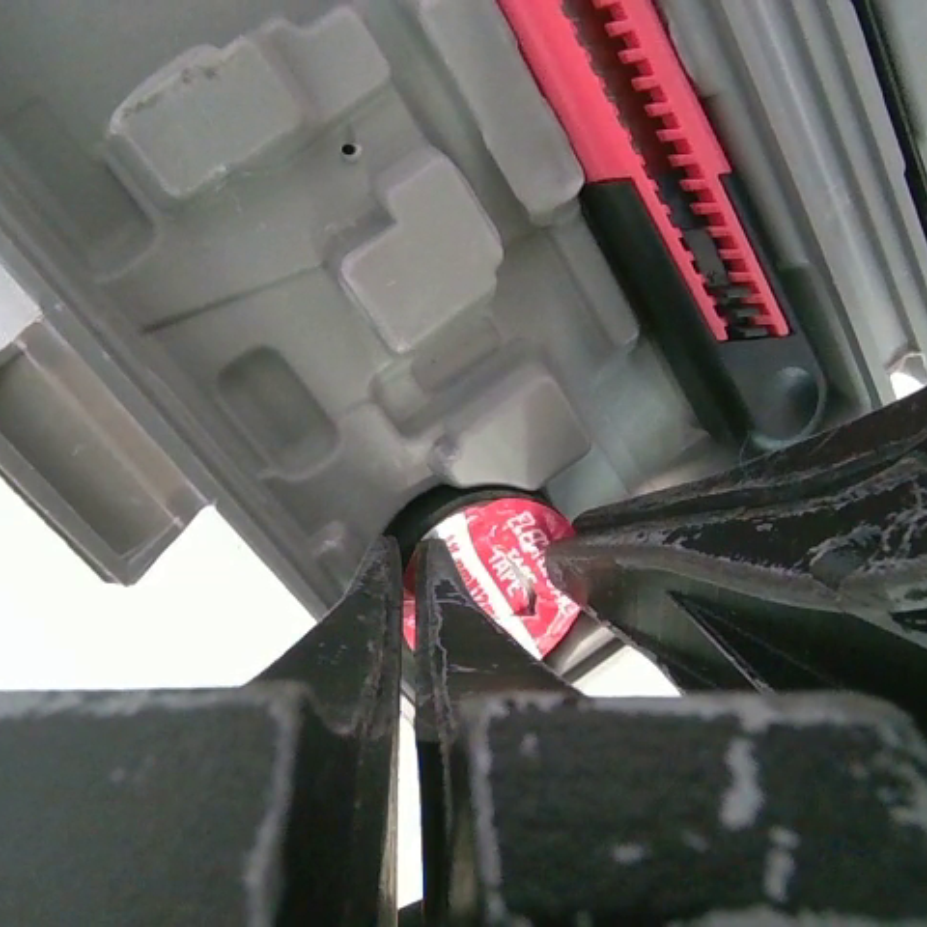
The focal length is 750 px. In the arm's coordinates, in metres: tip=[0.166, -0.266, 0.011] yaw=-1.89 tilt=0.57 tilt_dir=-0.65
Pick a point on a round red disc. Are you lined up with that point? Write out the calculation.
Round red disc: at (508, 576)
Going straight down, the gripper lands at: (407, 553)
Gap right in the image ≈ 0.019 m
Gap up in the image ≈ -0.002 m
Image right, in the arm's axes = (cos(yaw), sin(yaw)) = (cos(-1.89), sin(-1.89)) = (-0.314, -0.949)
Image up, in the arm's axes = (-sin(yaw), cos(yaw)) = (0.949, -0.314)
Move = gap right × image right + gap up × image up = 0.019 × (-0.314, -0.949) + (-0.002) × (0.949, -0.314) = (-0.008, -0.017) m
Target = tip + move = (0.166, -0.266) + (-0.008, -0.017) = (0.158, -0.283) m
Length of the move = √((-0.008)² + (-0.017)²) = 0.019 m
Lined up (within 0.02 m)? 0.019 < 0.02, so yes
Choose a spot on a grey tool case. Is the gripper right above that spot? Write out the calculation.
Grey tool case: at (280, 252)
Going straight down, the gripper lands at: (407, 553)
Gap right in the image ≈ -0.022 m
Gap up in the image ≈ 0.059 m
Image right, in the arm's axes = (cos(yaw), sin(yaw)) = (cos(-1.89), sin(-1.89)) = (-0.314, -0.949)
Image up, in the arm's axes = (-sin(yaw), cos(yaw)) = (0.949, -0.314)
Move = gap right × image right + gap up × image up = -0.022 × (-0.314, -0.949) + 0.059 × (0.949, -0.314) = (0.063, 0.002) m
Target = tip + move = (0.166, -0.266) + (0.063, 0.002) = (0.229, -0.264) m
Length of the move = √(0.063² + 0.002²) = 0.063 m
Lined up (within 0.02 m)? 0.063 ≥ 0.02, so no
